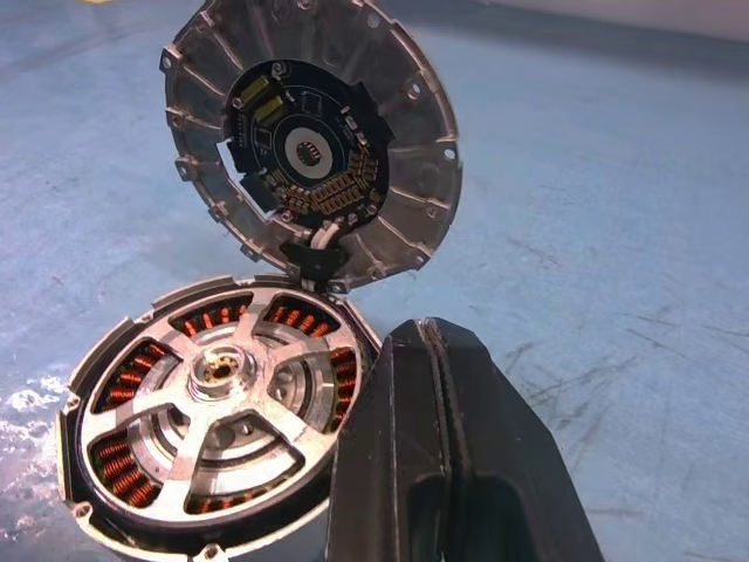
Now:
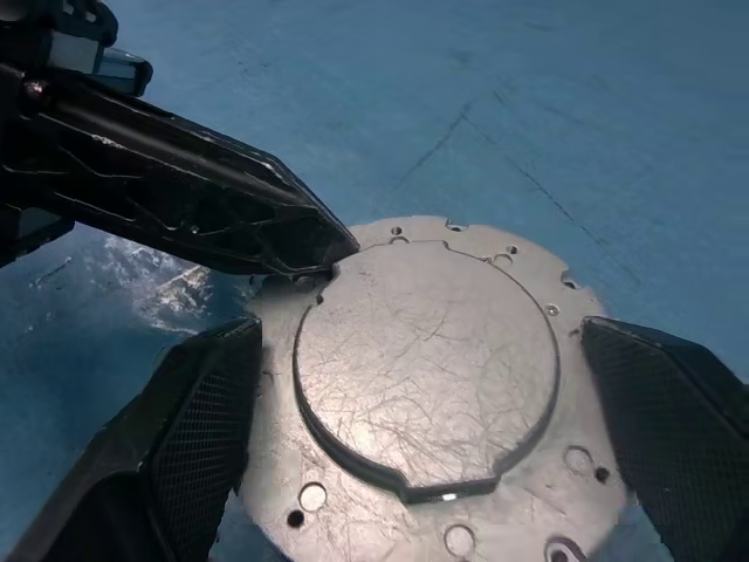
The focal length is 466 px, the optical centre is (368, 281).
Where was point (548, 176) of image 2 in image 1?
hidden
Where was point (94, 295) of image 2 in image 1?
out of view
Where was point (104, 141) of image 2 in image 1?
out of view
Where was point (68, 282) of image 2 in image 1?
out of view
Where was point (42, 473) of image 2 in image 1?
out of view
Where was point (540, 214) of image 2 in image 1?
hidden
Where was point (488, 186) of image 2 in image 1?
hidden
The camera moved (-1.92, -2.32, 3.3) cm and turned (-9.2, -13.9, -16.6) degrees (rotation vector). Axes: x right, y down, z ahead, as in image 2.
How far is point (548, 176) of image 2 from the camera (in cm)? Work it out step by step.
Same point in image 1: hidden, so can't triangulate
Estimated depth ≈ 19.8 cm
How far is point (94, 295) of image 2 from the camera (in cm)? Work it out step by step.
Same point in image 1: out of view, so can't triangulate
Estimated depth ≈ 16.0 cm
